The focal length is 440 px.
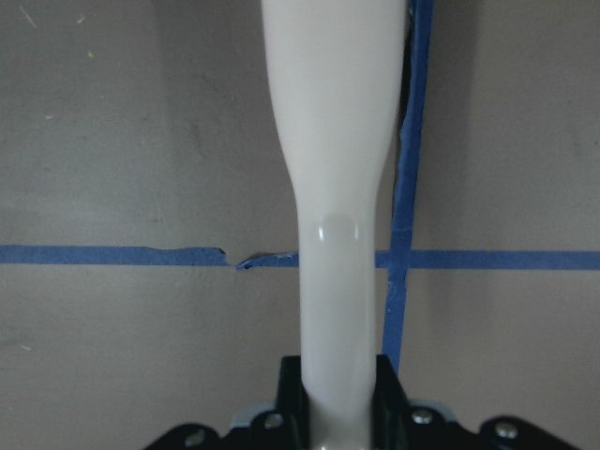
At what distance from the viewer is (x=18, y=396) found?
9.85 inches

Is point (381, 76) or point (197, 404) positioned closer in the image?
point (381, 76)

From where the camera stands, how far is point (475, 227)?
20.0 cm

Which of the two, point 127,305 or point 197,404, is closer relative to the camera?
point 127,305

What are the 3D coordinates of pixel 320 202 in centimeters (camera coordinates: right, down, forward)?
(0.6, -0.7, 12.7)

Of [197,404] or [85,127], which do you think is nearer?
[85,127]

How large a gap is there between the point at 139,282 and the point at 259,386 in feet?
0.284

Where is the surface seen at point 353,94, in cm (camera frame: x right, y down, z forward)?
(1.4, -3.6, 11.8)

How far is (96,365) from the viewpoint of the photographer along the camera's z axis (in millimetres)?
239

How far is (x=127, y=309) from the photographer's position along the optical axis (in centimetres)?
22.5

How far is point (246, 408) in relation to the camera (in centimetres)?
24.7

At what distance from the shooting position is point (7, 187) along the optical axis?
0.662 feet

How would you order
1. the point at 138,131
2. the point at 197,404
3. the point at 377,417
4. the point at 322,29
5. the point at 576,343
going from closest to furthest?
the point at 322,29
the point at 377,417
the point at 138,131
the point at 576,343
the point at 197,404

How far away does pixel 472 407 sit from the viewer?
0.240 metres

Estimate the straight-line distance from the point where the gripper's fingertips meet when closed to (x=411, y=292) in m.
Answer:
0.073

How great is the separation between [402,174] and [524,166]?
52 millimetres

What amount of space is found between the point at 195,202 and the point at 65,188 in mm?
61

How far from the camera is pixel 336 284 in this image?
0.129 meters

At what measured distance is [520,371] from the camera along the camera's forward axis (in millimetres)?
230

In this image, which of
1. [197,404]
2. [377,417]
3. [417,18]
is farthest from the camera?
[197,404]

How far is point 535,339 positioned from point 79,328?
0.781 ft

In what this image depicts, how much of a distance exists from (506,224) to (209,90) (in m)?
0.145

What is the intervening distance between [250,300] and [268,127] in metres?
0.087

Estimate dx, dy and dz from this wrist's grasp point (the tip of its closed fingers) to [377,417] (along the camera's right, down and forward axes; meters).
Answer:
(0.013, 0.005, -0.019)

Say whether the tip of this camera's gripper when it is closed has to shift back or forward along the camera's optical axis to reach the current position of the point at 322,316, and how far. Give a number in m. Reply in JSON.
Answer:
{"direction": "back", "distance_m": 0.030}

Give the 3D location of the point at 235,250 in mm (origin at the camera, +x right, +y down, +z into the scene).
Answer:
(-31, 12, 210)

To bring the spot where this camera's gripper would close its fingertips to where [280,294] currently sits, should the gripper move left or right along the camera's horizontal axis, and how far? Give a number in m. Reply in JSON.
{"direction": "left", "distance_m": 0.022}
